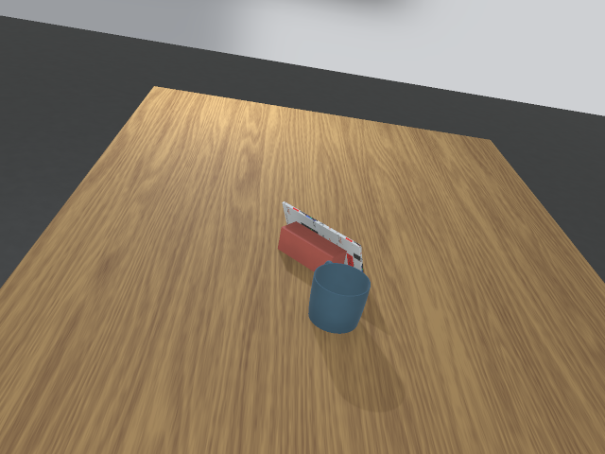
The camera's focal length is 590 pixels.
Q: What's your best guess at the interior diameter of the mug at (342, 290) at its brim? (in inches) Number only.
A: 3.3
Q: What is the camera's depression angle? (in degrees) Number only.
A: 29
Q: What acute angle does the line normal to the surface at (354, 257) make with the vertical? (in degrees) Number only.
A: 65
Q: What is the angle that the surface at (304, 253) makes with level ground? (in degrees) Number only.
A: 90
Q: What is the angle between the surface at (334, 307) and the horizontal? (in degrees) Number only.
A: 88
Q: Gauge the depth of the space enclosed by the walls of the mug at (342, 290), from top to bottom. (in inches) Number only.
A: 2.7
